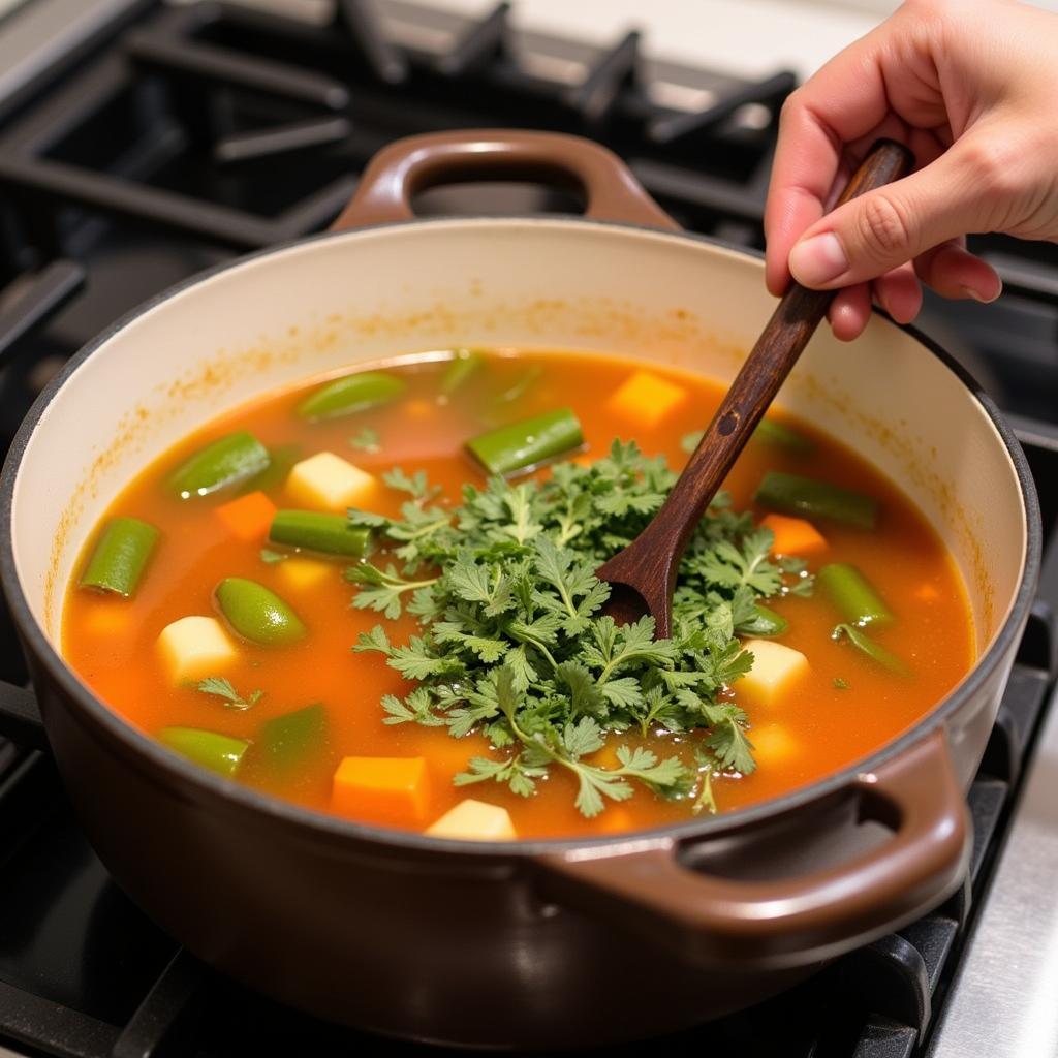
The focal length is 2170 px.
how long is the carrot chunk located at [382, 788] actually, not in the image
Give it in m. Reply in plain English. Tip to tip, the carrot chunk located at [382, 788] measures about 0.022 m.
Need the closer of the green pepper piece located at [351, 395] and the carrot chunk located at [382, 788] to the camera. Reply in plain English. The green pepper piece located at [351, 395] and the carrot chunk located at [382, 788] differ in depth, and the closer of them is the carrot chunk.
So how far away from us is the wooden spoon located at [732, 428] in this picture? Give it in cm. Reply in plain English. Relative to the camera, the wooden spoon located at [732, 428] sits at a depth of 52.7 cm.
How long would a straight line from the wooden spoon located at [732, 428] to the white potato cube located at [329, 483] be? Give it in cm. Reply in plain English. Taking depth into account, the wooden spoon located at [732, 428] and the white potato cube located at [329, 483] are 11.5 cm apart.
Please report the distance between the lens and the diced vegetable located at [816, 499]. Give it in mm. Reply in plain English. The diced vegetable located at [816, 499] lies at roughly 577 mm from the camera.
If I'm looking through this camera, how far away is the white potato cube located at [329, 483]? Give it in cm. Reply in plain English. From the viewpoint of this photo, the white potato cube located at [329, 483] is 57.7 cm away.
